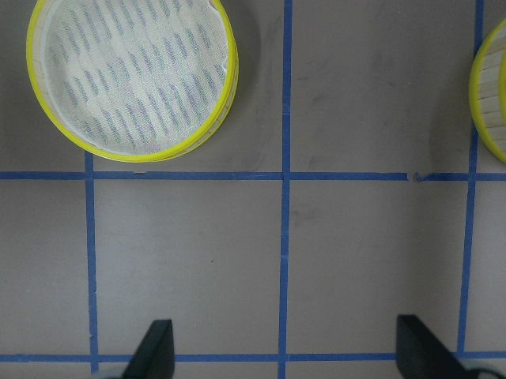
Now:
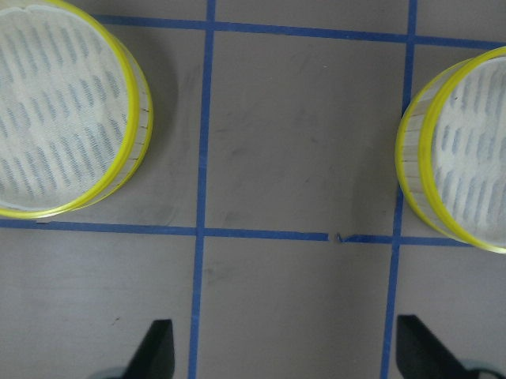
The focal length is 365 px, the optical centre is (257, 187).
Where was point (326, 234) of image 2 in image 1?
[406, 174]
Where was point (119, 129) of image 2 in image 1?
[212, 78]
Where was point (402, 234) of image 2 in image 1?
[478, 171]
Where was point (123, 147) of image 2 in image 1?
[224, 94]
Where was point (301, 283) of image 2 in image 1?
[382, 221]
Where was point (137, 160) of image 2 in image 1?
[227, 109]
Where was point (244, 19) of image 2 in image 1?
out of view
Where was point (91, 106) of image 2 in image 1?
[185, 58]
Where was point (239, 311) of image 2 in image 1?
[325, 250]
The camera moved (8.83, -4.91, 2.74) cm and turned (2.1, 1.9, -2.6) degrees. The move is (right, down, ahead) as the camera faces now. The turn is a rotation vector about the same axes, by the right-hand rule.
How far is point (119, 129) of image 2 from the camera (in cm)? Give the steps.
In image 1: (212, 78)
Lens distortion: small
Corrected for the turn = (212, 78) rotated by (-2.1, -1.9, 2.6) degrees = (205, 90)
Disparity in x = 205 - 119 = 86 px
Pixels from centre = 205 - 257 = -52 px
Depth = (focal length * move right - pixels from centre * move ahead) / disparity = (365 * 8.83 - (-52) * 2.74) / 86 = (3222.95 - (-142.48)) / 86 = 3365.43 / 86 = 39.1 cm
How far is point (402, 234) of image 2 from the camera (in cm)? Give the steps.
In image 1: (478, 171)
Lens distortion: small
Corrected for the turn = (478, 171) rotated by (-2.1, -1.9, 2.6) degrees = (462, 194)
Disparity in x = 462 - 402 = 60 px
Pixels from centre = 462 - 257 = 205 px
Depth = (focal length * move right - pixels from centre * move ahead) / disparity = (365 * 8.83 - 205 * 2.74) / 60 = (3222.95 - 561.7) / 60 = 2661.25 / 60 = 44.4 cm
